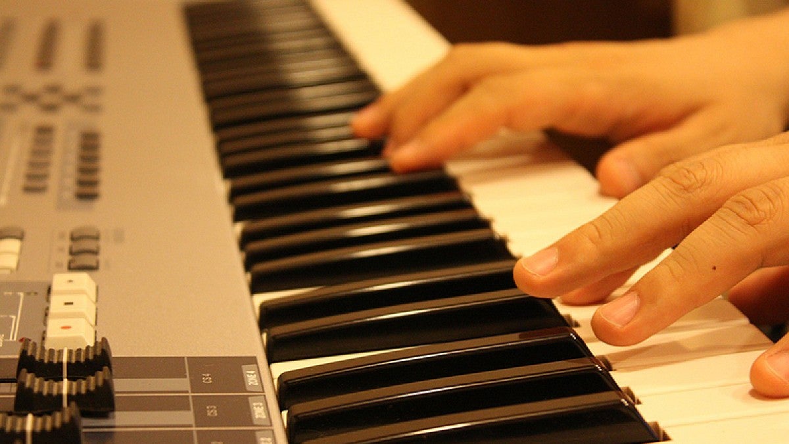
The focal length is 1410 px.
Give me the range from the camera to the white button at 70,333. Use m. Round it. The depth is 0.40 m.
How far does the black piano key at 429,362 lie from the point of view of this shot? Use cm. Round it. Approximately 39 cm.
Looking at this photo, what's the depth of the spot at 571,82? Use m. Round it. Looks like 0.53 m.
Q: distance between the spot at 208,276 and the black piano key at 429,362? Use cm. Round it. They're about 9 cm apart.
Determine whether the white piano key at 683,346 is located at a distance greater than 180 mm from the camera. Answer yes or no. Yes
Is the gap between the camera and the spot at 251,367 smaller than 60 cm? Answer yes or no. Yes
